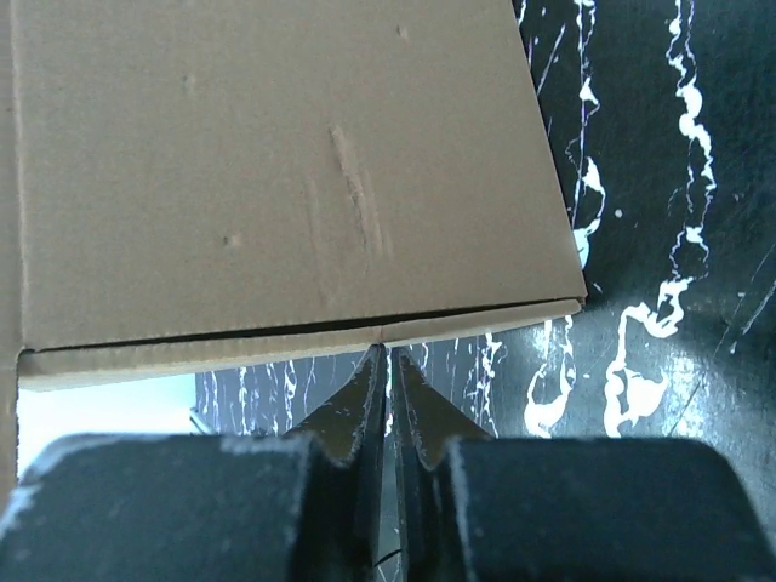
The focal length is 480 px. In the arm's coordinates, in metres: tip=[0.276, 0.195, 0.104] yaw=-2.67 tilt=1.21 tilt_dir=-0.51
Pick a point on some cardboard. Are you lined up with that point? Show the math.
Cardboard: pixel (244, 182)
Where the gripper would land if lowered straight down: (387, 358)
Gap right in the image ≈ -0.010 m
Gap up in the image ≈ 0.052 m
Image right, in the arm's axes = (cos(yaw), sin(yaw)) = (cos(-2.67), sin(-2.67)) = (-0.891, -0.454)
Image up, in the arm's axes = (-sin(yaw), cos(yaw)) = (0.454, -0.891)
Move = gap right × image right + gap up × image up = -0.010 × (-0.891, -0.454) + 0.052 × (0.454, -0.891) = (0.033, -0.042) m
Goal = tip + move = (0.276, 0.195) + (0.033, -0.042) = (0.309, 0.153) m
Distance to move = √(0.033² + (-0.042)²) = 0.053 m
Lined up (within 0.02 m)? 0.053 ≥ 0.02, so no
